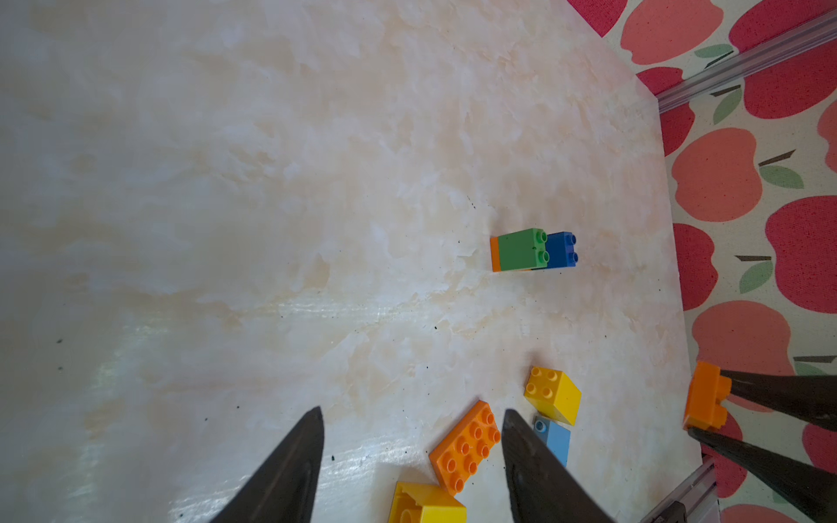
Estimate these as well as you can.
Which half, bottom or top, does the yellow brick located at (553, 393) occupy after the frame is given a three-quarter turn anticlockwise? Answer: Bottom.
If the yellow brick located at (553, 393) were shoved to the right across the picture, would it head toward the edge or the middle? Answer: The edge.
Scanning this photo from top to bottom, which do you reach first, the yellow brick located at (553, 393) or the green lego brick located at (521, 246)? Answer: The green lego brick.
